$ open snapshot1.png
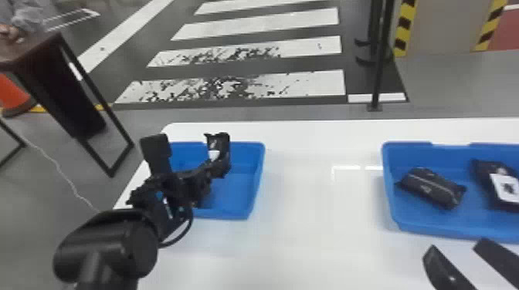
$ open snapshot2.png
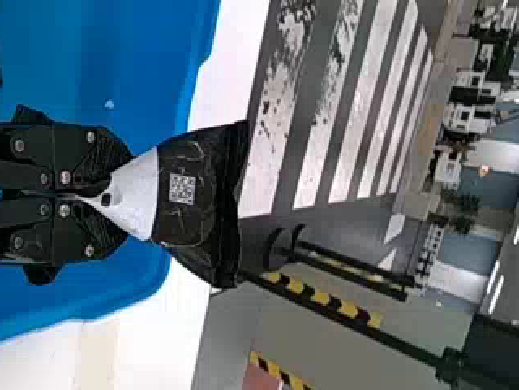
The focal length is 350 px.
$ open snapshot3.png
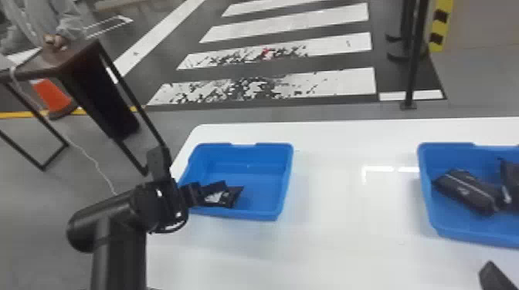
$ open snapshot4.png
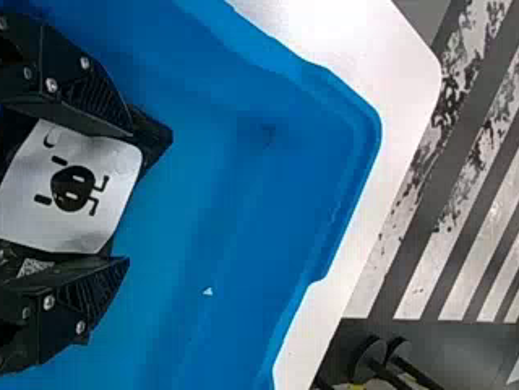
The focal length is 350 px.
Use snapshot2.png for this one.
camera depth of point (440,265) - 12.1 m
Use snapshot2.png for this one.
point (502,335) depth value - 1.3 m
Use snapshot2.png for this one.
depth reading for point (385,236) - 6.3 m
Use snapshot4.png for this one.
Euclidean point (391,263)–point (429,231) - 0.4 m
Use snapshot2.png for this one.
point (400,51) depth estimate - 3.9 m
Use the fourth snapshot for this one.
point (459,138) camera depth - 2.1 m
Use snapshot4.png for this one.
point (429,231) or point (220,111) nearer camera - Point (220,111)
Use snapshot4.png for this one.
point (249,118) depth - 0.3 m
